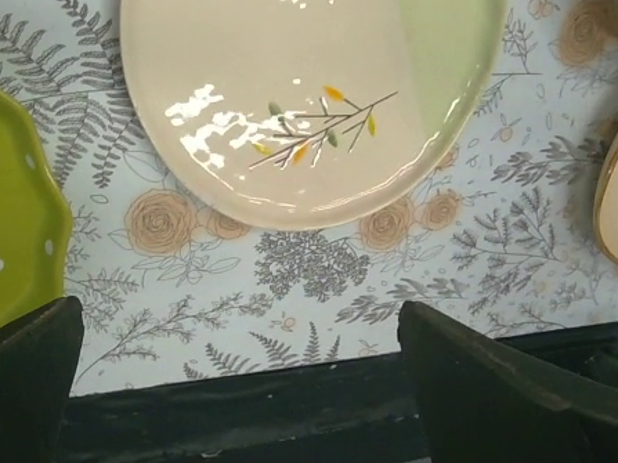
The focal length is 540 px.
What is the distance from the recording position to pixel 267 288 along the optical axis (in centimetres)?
34.1

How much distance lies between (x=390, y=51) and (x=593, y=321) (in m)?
0.342

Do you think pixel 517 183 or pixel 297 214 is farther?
pixel 517 183

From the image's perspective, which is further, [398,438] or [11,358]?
[398,438]

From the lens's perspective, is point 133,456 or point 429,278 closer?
point 133,456

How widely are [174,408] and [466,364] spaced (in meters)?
0.283

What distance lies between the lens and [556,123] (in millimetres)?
387

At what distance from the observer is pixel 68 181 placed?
262mm

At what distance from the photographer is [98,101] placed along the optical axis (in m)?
0.253

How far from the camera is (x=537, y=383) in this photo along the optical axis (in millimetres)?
92

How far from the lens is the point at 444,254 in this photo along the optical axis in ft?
1.294

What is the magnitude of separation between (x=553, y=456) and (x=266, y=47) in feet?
0.765

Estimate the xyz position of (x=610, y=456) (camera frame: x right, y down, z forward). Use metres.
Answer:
(0.037, 0.028, 0.070)

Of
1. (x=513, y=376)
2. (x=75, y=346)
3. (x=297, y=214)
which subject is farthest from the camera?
(x=297, y=214)

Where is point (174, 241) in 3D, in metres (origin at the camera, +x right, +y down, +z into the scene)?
(-0.076, 0.005, 0.300)

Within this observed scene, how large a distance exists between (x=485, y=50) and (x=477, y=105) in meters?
0.032

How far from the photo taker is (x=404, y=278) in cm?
38.7

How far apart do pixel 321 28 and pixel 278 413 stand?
0.864 feet

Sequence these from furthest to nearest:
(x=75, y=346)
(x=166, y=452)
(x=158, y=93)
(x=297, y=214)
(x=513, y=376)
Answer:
(x=166, y=452)
(x=297, y=214)
(x=158, y=93)
(x=75, y=346)
(x=513, y=376)

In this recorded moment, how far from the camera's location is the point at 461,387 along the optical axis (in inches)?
4.48

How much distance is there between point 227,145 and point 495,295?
25.8cm

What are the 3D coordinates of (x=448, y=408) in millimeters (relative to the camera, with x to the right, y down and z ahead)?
(30, 38, 119)

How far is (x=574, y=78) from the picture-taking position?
14.78 inches
